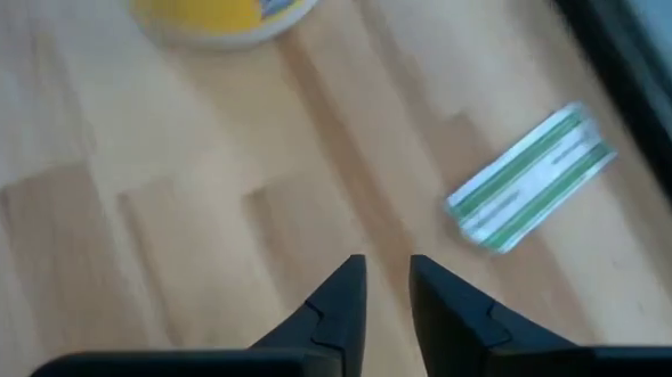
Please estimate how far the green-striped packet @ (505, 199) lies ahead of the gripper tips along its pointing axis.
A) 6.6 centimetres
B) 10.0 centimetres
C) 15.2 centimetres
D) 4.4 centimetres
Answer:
A
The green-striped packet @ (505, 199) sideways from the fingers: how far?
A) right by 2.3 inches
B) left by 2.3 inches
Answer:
A
